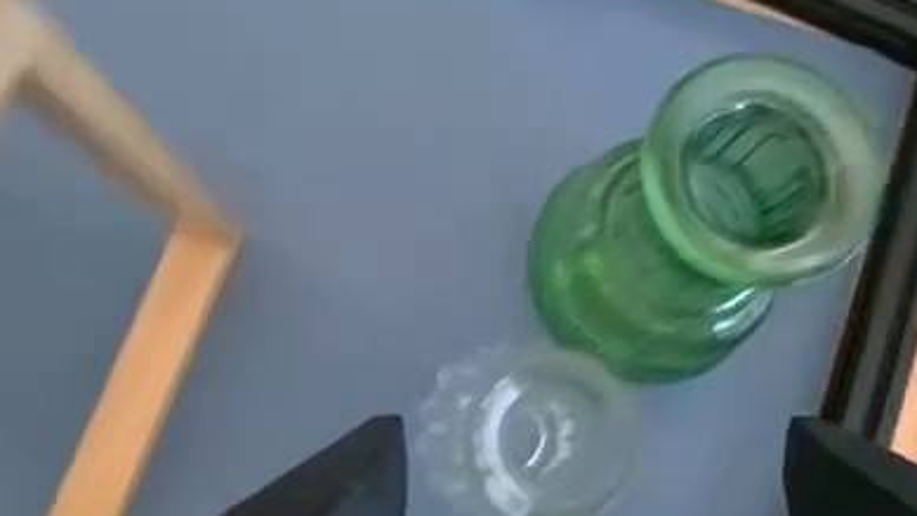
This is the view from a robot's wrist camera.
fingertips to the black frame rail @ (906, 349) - 215 millimeters
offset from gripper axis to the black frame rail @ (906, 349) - Right: 129 millimeters, down: 53 millimeters
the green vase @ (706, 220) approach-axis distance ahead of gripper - 55 millimeters
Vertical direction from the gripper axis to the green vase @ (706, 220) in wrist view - Up
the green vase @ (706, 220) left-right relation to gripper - Right
